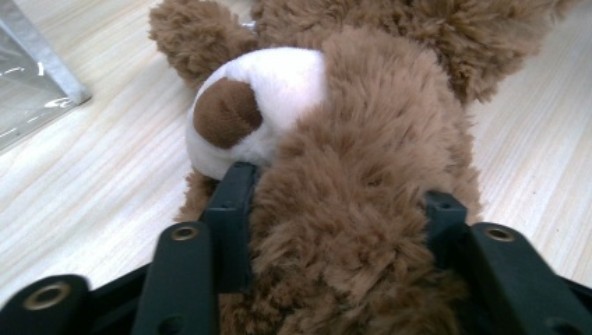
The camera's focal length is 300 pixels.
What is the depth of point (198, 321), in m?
0.048
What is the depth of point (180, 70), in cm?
17.2
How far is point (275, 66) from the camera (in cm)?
9.6
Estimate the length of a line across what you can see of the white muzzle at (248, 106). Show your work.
Physical size ~ 6.2 cm
Endpoints: (195, 169), (300, 47)
Size in the image = sqrt((300 - 195)**2 + (169 - 47)**2) = 161 px
